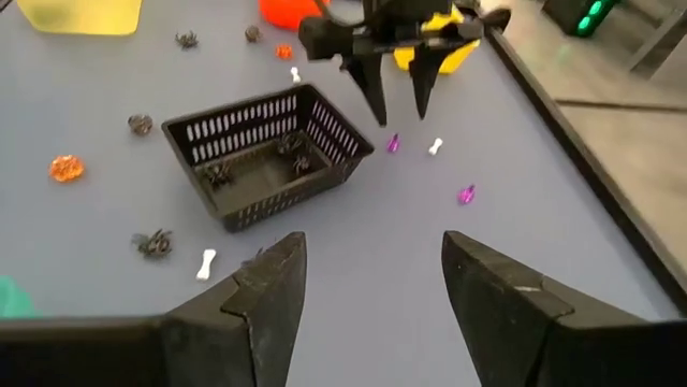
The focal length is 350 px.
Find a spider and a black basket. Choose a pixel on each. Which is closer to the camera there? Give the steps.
Spider: pixel (154, 245), depth ~ 28.0 cm
Black basket: pixel (230, 134), depth ~ 33.6 cm
Depths: 28.0 < 33.6
Closer to the camera: spider
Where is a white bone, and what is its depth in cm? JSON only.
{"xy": [208, 254], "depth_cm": 28.3}
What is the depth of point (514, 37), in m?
2.729
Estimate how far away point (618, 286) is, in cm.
34.3
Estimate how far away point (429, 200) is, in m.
0.369
